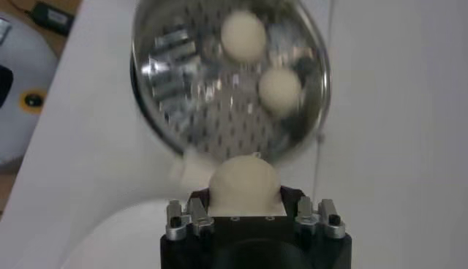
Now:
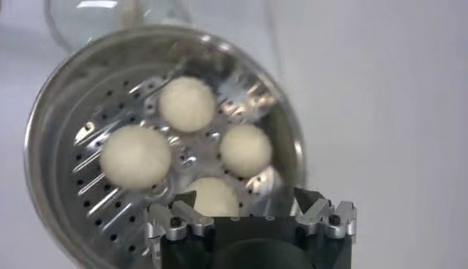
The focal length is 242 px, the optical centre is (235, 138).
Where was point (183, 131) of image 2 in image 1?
[234, 57]
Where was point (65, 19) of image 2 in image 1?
out of view
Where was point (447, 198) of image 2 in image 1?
[441, 180]
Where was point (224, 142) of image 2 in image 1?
[264, 78]
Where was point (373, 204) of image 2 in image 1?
[374, 176]
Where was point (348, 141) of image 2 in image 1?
[371, 119]
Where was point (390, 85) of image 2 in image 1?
[427, 74]
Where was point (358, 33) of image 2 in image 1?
[415, 20]
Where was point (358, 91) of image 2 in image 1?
[396, 75]
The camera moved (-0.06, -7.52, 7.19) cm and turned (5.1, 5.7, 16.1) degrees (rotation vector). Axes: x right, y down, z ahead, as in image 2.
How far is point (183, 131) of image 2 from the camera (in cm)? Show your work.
Same point in image 1: (234, 57)
Lens distortion: small
Corrected for the turn = (234, 57) rotated by (-5.1, -5.7, -16.1) degrees = (191, 86)
Parallax in y = 86 − 131 = -45 px
Pixels from centre = 86 − 138 = -52 px
Depth = (focal length × move down − pixels from centre × move ahead) ÷ parallax = (242 × (-7.52) − (-52) × 7.19) ÷ (-45) = (-1819.84 − (-373.88)) ÷ (-45) = -1445.96 ÷ (-45) = 32.1 cm
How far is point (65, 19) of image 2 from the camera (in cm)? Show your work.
Same point in image 1: out of view, so can't triangulate
Depth ≈ 45.0 cm
